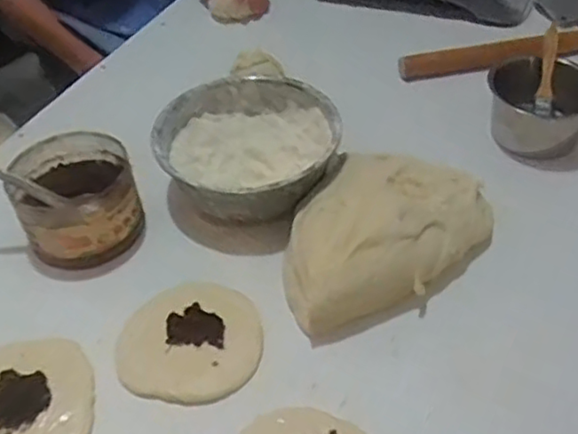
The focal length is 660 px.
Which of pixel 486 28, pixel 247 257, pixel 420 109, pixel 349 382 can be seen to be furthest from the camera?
pixel 486 28

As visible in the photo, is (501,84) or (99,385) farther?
(501,84)

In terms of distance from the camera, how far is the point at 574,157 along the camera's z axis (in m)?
0.782

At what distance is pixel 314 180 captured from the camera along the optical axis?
0.704m

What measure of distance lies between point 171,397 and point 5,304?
228mm

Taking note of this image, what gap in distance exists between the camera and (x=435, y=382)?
0.596 m

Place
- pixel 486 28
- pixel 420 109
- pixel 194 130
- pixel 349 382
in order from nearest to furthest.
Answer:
pixel 349 382, pixel 194 130, pixel 420 109, pixel 486 28

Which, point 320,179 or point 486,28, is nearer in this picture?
point 320,179

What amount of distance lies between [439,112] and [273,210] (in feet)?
1.135

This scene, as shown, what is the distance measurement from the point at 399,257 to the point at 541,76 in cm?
35.7

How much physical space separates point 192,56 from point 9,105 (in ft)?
5.350

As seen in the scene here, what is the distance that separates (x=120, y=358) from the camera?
63.2 cm

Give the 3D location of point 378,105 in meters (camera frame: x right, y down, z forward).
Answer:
(0.134, -0.166, 0.965)

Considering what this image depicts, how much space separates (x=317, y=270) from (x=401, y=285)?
85 millimetres

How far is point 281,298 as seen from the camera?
66.1cm

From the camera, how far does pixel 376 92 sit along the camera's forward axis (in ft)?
3.151

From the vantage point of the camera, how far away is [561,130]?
0.750 meters

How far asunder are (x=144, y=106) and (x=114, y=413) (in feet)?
1.849

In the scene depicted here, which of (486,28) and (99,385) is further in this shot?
(486,28)

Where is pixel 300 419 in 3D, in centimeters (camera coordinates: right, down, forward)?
(1.1, 16.8, 57.0)

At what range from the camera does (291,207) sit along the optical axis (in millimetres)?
711

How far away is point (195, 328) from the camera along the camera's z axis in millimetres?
635

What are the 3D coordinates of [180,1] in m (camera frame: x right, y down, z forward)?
(-0.178, -0.356, 1.083)
